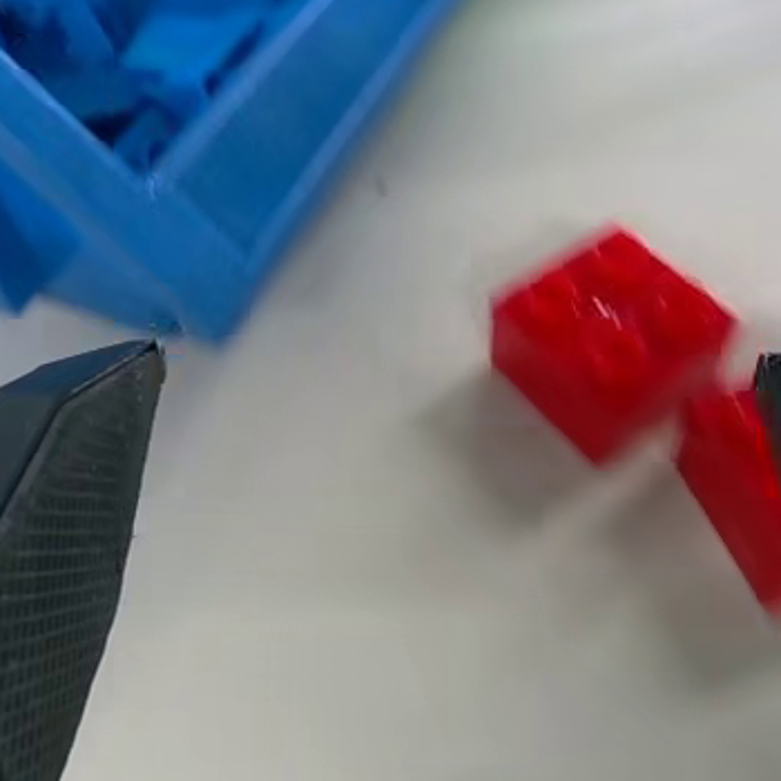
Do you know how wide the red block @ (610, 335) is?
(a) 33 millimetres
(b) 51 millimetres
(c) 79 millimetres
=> a
